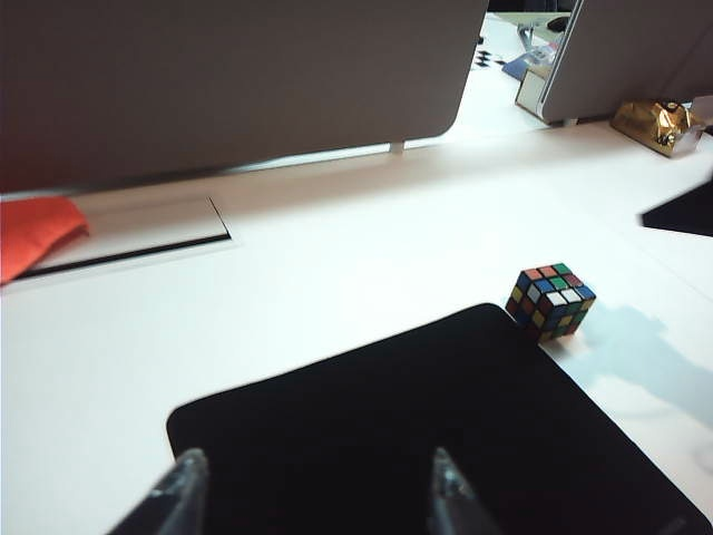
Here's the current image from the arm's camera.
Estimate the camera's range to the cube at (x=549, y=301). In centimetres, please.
51.3 cm
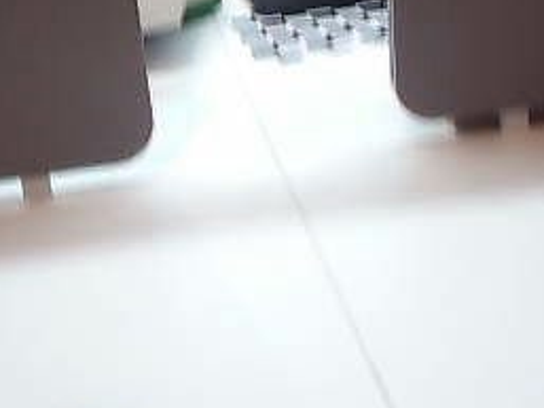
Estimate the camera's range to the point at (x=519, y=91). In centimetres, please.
81.2 cm
